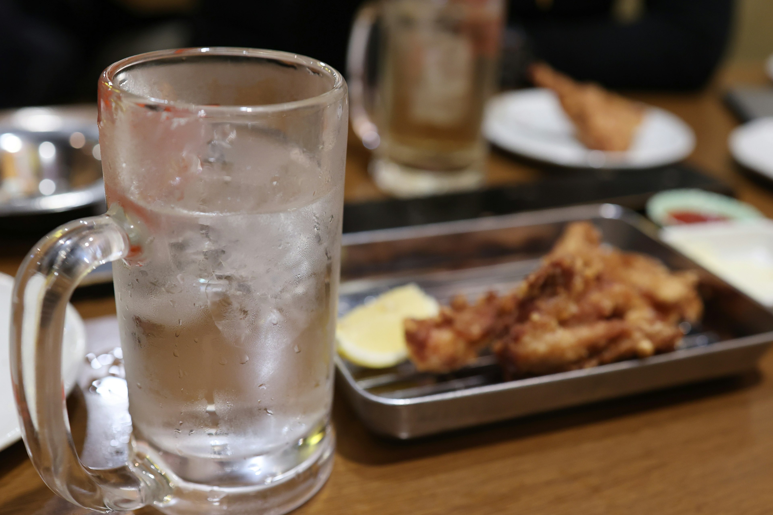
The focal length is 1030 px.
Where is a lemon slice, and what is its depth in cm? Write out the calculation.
Position in the image: (382, 327)
Edges: (343, 356), (426, 293)
Apparent span = √((426 - 343)² + (356 - 293)²) = 104 px
True span ≈ 4.4 cm
Depth = focal length × true span / apparent span = 1030 × 4.4 / 104 = 43.6 cm
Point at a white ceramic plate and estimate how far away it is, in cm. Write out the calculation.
Position in the image: (559, 142)
Edges: (485, 120), (692, 150)
Apparent span = √((692 - 485)² + (150 - 120)²) = 209 px
True span ≈ 14.9 cm
Depth = focal length × true span / apparent span = 1030 × 14.9 / 209 = 73.4 cm
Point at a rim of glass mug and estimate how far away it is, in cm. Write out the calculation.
Position in the image: (236, 53)
Edges: (102, 76), (345, 83)
Apparent span = √((345 - 102)² + (83 - 76)²) = 243 px
True span ≈ 8.0 cm
Depth = focal length × true span / apparent span = 1030 × 8.0 / 243 = 33.9 cm
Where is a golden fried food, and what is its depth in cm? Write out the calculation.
Position in the image: (565, 313)
Edges: (410, 345), (695, 287)
Apparent span = √((695 - 410)² + (345 - 287)²) = 291 px
True span ≈ 11.9 cm
Depth = focal length × true span / apparent span = 1030 × 11.9 / 291 = 42.1 cm
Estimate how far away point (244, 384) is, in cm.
34.1
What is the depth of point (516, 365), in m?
0.409
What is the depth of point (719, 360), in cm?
42.1
